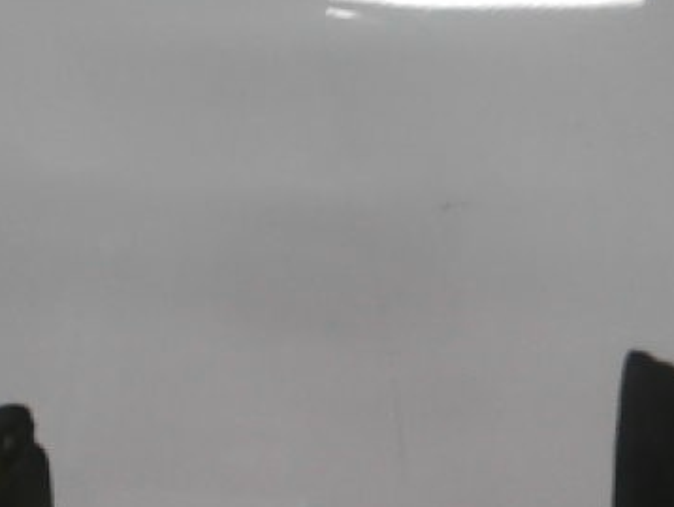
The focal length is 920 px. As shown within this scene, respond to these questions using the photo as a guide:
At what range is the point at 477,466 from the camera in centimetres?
35.8

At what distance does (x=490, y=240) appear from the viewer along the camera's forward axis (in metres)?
0.346

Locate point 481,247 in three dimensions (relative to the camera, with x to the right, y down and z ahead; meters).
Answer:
(0.054, -0.002, 0.347)

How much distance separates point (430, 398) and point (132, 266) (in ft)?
0.410

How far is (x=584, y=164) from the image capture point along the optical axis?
33.9cm

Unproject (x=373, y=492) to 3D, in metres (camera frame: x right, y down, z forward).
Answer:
(0.014, 0.092, 0.363)

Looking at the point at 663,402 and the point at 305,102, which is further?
the point at 305,102

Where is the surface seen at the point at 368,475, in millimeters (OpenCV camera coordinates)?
(12, 85, 362)

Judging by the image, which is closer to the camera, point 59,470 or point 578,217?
point 578,217

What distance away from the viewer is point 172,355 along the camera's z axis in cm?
36.3

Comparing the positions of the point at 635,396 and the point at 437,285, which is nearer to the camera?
the point at 635,396

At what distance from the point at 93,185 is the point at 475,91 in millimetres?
149

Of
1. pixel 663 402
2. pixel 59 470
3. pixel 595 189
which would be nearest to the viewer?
pixel 663 402

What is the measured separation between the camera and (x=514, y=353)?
35.2cm

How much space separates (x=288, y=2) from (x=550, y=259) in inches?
5.31

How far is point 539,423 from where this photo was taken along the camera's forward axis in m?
0.354

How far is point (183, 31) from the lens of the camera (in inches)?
13.38

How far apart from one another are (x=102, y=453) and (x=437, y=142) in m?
0.179

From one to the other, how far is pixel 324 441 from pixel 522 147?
13.5 centimetres

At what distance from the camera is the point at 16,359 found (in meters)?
0.369

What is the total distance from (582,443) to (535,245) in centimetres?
7.7

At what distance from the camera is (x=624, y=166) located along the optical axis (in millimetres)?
339

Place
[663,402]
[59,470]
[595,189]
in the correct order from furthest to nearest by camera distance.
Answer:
[59,470]
[595,189]
[663,402]
